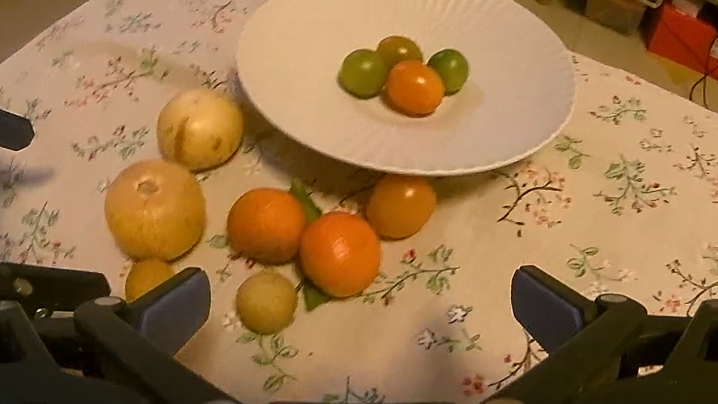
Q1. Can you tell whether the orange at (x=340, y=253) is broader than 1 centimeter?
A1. yes

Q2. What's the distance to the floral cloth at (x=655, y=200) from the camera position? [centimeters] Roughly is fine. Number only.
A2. 26

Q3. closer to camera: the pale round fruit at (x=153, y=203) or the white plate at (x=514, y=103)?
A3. pale round fruit

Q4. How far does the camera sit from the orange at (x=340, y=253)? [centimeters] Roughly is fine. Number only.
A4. 21

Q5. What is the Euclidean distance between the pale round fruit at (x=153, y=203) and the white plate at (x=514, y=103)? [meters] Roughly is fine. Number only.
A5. 0.21

